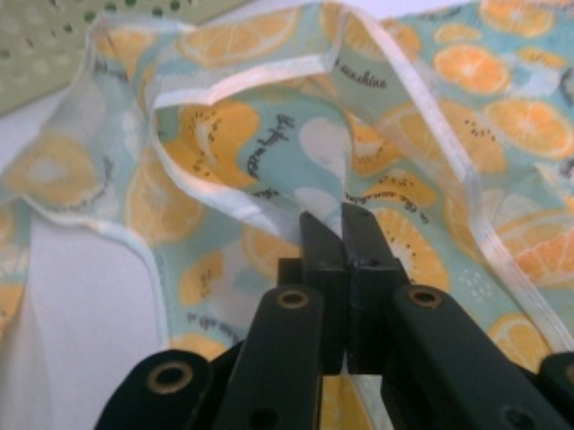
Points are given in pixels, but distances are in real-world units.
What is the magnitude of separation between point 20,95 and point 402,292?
12.17 inches

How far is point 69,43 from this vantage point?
10.71 inches

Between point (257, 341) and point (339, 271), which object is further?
point (339, 271)

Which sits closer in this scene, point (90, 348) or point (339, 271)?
point (339, 271)

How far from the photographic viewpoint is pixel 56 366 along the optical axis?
17.9cm

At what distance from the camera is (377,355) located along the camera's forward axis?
0.079 meters

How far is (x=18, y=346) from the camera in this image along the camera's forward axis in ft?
0.610

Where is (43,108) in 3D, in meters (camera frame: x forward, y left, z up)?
(0.283, 0.174, 0.077)

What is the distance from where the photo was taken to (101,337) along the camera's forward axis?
0.605ft

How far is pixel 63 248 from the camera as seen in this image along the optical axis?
21.5 cm

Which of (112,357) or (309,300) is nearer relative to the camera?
(309,300)

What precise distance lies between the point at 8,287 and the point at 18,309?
0.046 feet

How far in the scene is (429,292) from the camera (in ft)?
0.240

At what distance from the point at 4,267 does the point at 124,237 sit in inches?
2.51

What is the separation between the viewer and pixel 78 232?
220 mm

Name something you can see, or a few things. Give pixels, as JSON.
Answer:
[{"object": "bag", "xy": [549, 108]}]

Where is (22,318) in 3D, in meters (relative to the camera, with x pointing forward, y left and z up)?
(0.193, 0.129, -0.051)

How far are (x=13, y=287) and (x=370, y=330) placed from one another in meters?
0.199
